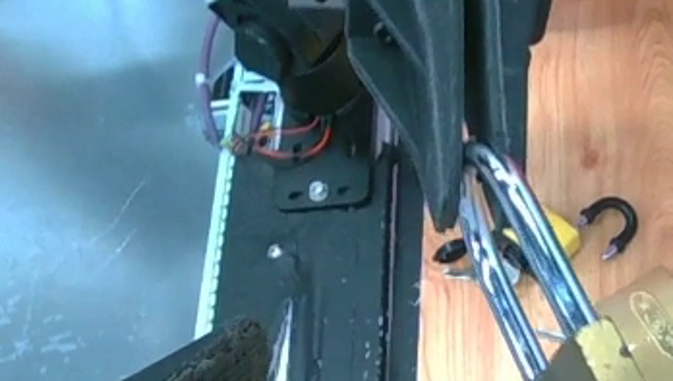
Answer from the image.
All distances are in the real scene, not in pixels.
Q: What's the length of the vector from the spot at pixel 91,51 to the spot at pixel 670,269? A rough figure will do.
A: 20 inches
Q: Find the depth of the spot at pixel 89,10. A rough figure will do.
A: 30 inches
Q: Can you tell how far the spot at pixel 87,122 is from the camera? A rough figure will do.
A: 28 inches
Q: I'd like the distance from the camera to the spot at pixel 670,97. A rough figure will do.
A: 22 inches
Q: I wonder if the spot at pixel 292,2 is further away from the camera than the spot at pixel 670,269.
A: no
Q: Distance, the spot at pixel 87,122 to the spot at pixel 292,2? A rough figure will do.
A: 19 inches
